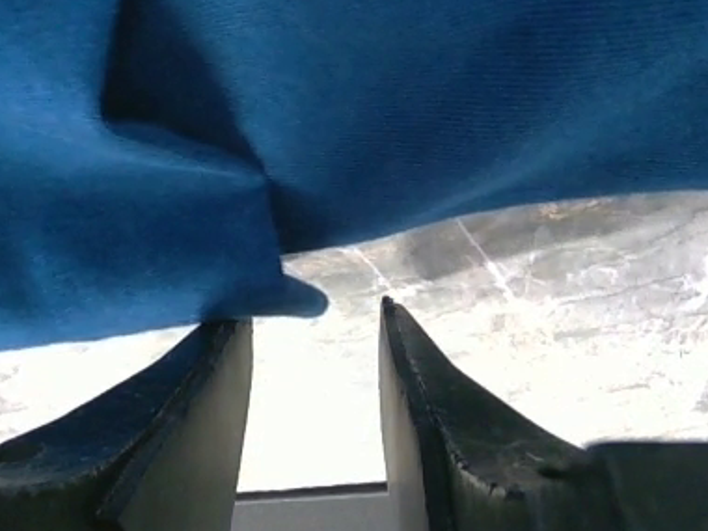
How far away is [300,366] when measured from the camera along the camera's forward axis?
0.192 metres

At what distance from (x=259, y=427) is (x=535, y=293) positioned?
0.107 meters

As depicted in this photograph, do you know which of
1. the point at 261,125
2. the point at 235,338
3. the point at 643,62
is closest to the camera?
the point at 643,62

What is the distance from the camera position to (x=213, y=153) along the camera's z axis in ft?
0.368

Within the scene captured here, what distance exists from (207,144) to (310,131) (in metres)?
0.017

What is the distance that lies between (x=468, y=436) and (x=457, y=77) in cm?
4.7

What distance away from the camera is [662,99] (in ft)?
0.306

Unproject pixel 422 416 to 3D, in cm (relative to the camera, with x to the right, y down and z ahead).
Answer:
(0.8, 1.8, 9.0)

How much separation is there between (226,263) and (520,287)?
0.065 metres

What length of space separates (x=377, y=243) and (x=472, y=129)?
48 mm

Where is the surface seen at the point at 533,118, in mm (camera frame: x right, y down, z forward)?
(24, -20, 98)

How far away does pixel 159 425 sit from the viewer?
0.281ft

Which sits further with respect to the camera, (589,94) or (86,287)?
(86,287)

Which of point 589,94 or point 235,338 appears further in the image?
point 235,338

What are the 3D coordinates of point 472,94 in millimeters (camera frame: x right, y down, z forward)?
(16, -23, 99)

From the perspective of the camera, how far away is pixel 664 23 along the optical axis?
0.085m

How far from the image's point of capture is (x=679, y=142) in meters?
0.099

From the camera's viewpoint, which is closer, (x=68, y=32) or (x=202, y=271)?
(x=68, y=32)

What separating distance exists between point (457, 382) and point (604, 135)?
40mm

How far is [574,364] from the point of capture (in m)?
0.176

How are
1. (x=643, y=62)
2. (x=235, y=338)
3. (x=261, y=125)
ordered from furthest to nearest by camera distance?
(x=235, y=338) → (x=261, y=125) → (x=643, y=62)

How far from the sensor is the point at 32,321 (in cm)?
12.7

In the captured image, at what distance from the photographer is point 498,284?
154 mm
